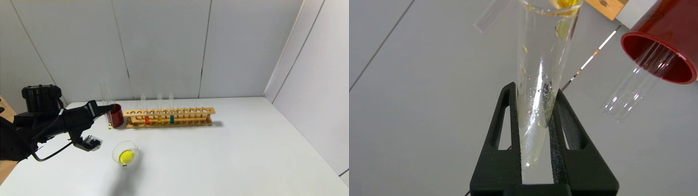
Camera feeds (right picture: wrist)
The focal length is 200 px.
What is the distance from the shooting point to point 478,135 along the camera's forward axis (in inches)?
17.74

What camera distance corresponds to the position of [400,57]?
0.466m

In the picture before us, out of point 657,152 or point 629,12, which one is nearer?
point 629,12

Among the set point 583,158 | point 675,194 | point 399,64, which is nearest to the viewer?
point 583,158

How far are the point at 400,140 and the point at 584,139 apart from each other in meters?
0.525

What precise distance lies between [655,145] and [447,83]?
18.20 inches

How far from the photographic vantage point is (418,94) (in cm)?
46.5

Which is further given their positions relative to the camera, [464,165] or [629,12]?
[464,165]

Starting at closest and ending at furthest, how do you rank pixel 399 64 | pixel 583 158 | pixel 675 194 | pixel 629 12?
pixel 583 158 → pixel 629 12 → pixel 675 194 → pixel 399 64

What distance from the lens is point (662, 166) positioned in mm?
393

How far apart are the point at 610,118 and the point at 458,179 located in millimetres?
370

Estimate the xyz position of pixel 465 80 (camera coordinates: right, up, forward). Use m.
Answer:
(-0.135, 0.041, 0.448)

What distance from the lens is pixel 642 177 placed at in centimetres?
39.9

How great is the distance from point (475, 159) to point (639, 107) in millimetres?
370

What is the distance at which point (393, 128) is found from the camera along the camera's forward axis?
48.0 cm

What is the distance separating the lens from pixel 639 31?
0.198 metres

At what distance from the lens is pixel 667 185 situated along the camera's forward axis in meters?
0.392

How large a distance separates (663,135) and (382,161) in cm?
65.3

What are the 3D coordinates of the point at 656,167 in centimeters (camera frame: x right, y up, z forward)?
(26.1, -13.7, 39.4)

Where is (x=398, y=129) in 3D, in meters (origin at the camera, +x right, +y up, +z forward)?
(-0.316, -0.079, 0.478)

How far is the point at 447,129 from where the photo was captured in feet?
1.511

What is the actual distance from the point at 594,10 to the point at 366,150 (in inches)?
25.42

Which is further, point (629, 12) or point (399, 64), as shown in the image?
point (399, 64)
